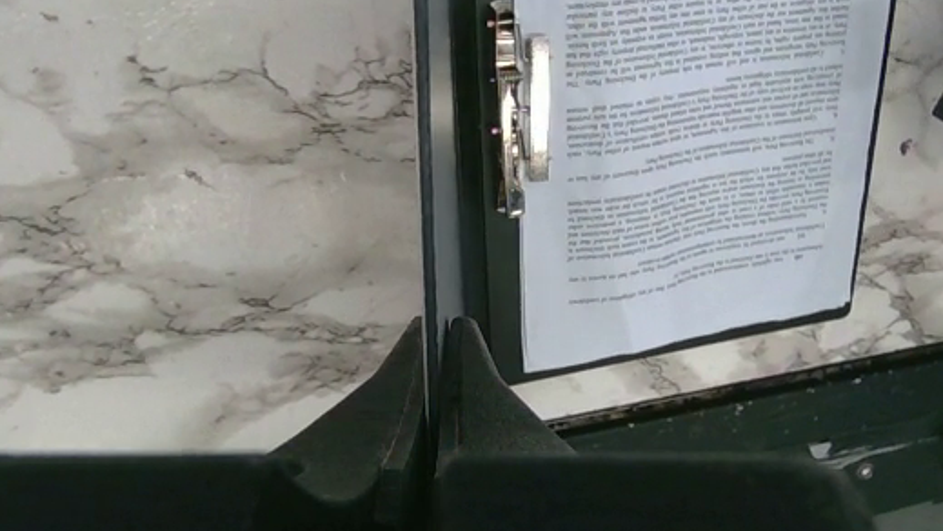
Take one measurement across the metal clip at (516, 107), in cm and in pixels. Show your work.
Actual span ≈ 2.3 cm
Opposite edges: (497, 108), (548, 106)
Apparent span = √((548 - 497)² + (108 - 106)²) = 51 px
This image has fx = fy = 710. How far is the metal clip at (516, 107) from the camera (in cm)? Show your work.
Distance from the camera = focal length · actual span / apparent span = 710 · 2.3 / 51 = 32.0 cm
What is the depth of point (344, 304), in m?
0.359
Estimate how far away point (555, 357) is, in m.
0.393
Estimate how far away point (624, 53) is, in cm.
33.9
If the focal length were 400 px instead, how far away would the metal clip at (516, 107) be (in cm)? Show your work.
Distance from the camera = focal length · actual span / apparent span = 400 · 2.3 / 51 = 18.0 cm
